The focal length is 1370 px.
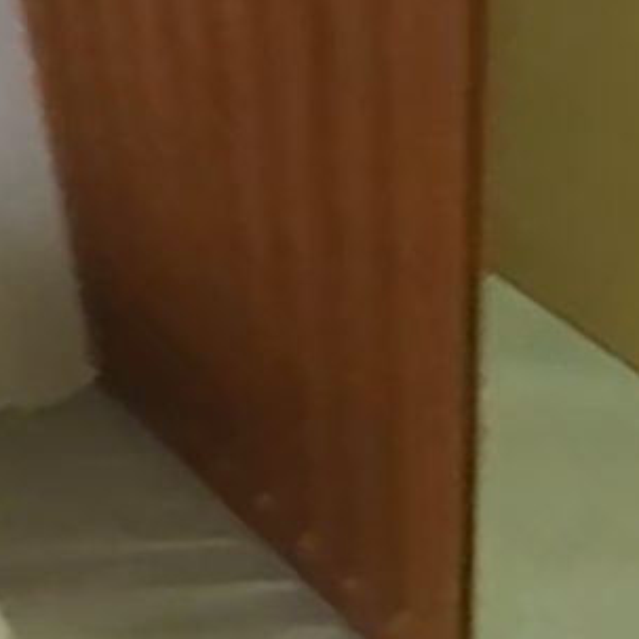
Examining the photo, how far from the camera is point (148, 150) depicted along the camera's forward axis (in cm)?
196.9

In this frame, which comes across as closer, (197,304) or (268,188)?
(268,188)

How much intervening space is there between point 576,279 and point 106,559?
3.204 feet

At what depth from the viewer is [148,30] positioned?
1.833m

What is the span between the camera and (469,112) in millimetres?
1403

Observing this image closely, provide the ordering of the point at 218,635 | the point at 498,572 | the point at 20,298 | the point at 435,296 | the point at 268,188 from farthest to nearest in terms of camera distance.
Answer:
the point at 498,572
the point at 20,298
the point at 218,635
the point at 268,188
the point at 435,296

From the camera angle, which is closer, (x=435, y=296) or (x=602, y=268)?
(x=435, y=296)

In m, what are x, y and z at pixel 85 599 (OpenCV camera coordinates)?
(-0.356, 0.427, 2.063)

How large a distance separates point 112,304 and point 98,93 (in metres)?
0.389

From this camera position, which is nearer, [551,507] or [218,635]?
[218,635]

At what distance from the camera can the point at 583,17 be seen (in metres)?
2.257

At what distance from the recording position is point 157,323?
2.120 meters

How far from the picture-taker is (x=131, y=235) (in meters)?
2.095

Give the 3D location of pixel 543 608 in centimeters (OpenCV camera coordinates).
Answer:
(39.1, 50.9, 245.7)

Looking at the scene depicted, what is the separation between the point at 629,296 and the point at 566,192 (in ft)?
0.682

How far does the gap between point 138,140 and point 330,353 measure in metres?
0.437

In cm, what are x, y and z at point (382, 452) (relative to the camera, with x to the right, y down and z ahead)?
(8.1, 17.2, 178.4)

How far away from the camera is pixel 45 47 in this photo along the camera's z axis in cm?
204.1

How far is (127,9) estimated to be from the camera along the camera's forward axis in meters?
1.828

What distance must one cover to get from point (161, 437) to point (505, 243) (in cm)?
77.4

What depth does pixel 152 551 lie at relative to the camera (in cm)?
209.6

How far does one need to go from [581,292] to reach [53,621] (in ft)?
3.577

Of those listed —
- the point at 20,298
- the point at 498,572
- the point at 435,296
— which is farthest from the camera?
the point at 498,572
